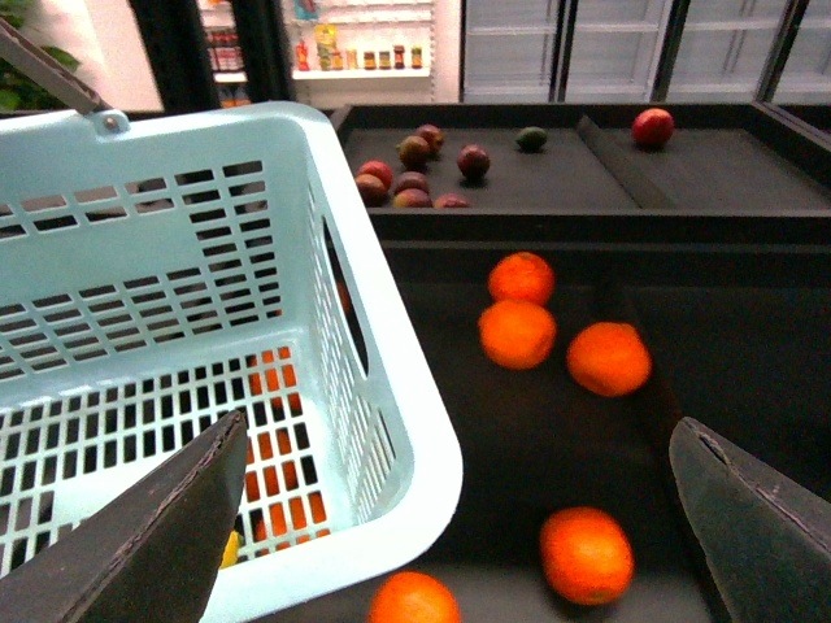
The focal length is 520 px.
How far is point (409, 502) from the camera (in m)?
0.174
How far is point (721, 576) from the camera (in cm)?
8.6
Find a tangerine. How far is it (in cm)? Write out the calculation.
Location: (587, 552)
Opposite edges: (540, 556), (632, 556)
Apparent size = 632 - 540 = 92 px
Physical size ≈ 7.7 cm
Depth = focal length * physical size / apparent size = 520 * 7.7 / 92 = 43.5 cm
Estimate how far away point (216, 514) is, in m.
0.086
